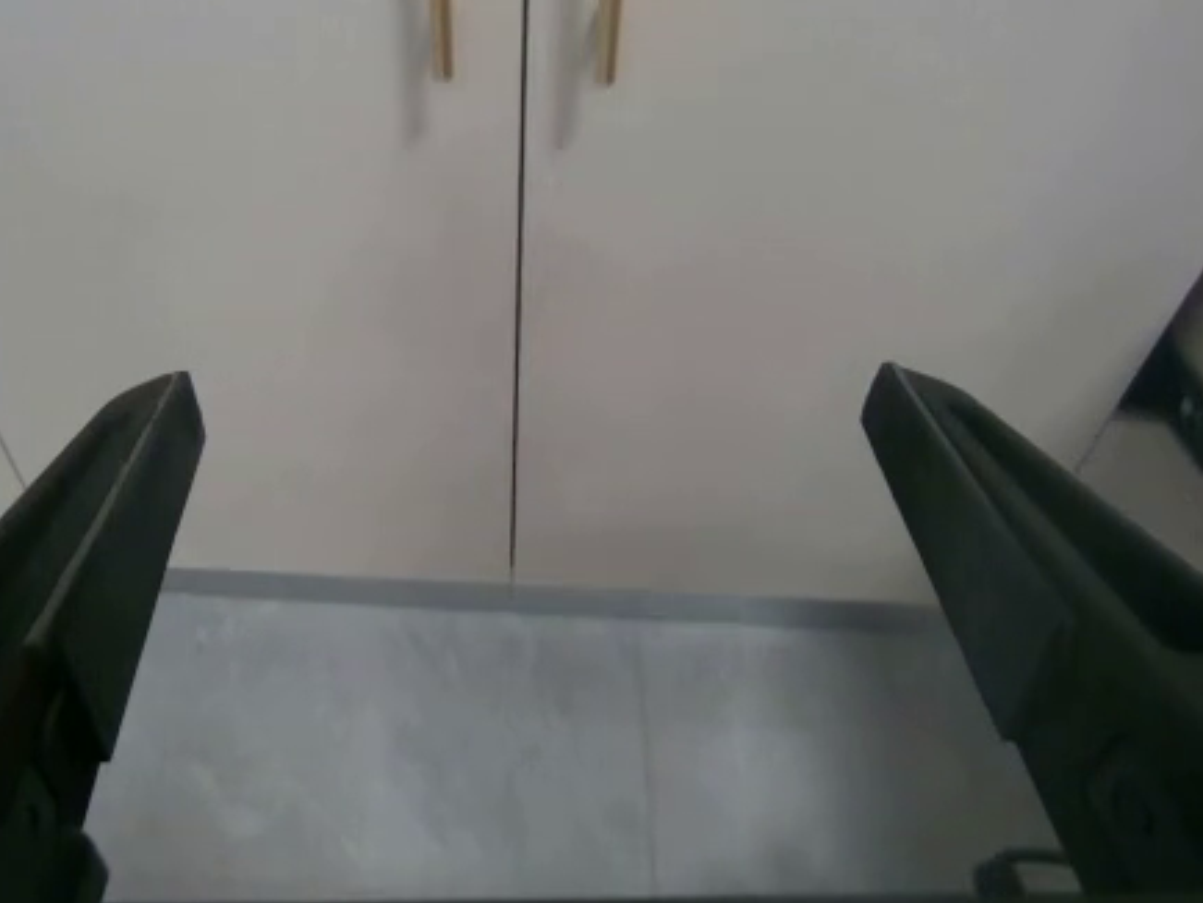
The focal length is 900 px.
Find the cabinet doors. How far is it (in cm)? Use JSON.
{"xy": [780, 234], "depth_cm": 55.0}
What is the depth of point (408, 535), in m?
0.775
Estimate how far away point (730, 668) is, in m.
0.869
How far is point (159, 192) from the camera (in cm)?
55.1
